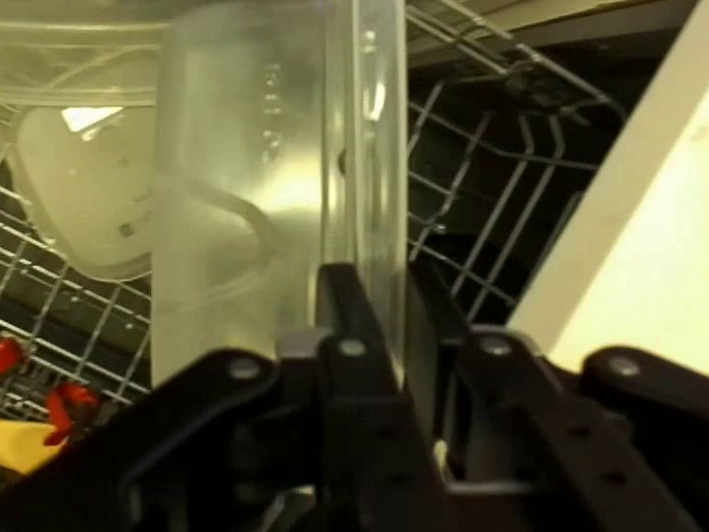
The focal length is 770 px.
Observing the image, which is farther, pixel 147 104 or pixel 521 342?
pixel 147 104

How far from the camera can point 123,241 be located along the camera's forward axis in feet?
1.684

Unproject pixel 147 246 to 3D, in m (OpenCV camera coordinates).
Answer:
(-0.142, -0.013, 0.516)

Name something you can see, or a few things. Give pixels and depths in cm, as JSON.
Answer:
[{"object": "tabletop", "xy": [702, 275], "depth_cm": 28.7}]

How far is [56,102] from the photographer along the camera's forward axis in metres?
0.494

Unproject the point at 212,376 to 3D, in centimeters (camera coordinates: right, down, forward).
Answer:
(-2.2, 1.7, 11.8)

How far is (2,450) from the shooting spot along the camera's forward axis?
21.86 inches

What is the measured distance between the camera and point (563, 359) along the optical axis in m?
0.286

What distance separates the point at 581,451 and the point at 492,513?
0.014 metres

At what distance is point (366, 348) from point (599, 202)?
193 mm

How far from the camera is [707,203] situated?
28.2cm

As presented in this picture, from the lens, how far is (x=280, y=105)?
0.658 ft

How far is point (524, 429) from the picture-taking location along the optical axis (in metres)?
0.106

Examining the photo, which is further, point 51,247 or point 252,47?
point 51,247

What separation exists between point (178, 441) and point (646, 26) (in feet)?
1.355

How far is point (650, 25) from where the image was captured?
1.433 feet

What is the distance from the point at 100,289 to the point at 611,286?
0.458 m
